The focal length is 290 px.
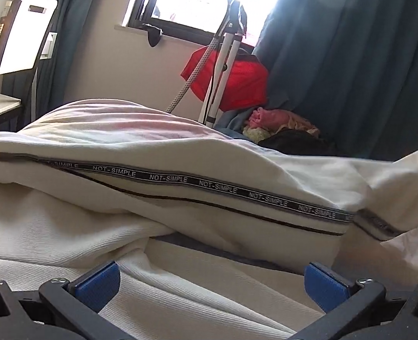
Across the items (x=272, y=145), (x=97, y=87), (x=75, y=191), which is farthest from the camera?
(x=97, y=87)

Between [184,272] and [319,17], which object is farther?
[319,17]

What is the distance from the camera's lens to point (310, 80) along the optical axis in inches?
59.96

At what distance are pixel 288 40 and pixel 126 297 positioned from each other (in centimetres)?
158.6

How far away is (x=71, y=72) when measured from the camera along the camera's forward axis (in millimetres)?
1626

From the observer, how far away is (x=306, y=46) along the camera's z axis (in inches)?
57.37

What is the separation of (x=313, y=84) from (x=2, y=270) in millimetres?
1691

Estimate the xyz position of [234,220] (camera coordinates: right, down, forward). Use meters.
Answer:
(0.024, 0.046, 0.259)

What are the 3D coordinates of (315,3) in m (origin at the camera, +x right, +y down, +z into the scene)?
(0.595, -0.966, 1.362)

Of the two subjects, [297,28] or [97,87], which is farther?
[97,87]

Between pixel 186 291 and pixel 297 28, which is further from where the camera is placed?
pixel 297 28

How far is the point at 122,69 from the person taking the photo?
1620 mm

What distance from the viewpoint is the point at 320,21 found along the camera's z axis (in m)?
1.399

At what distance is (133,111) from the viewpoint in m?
0.581

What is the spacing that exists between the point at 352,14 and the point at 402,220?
159.9cm

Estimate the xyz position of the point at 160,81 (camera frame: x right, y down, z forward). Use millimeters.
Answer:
(-286, -523, 1635)

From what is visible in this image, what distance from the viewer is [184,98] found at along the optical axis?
163.0cm

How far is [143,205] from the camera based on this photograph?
243 millimetres

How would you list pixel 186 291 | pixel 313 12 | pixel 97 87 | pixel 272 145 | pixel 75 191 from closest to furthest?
pixel 186 291
pixel 75 191
pixel 272 145
pixel 313 12
pixel 97 87

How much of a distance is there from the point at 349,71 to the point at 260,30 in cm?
58.0

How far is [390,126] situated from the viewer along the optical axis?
63.23 inches

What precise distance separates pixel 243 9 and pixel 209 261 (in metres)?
1.186

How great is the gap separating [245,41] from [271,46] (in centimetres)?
18.9
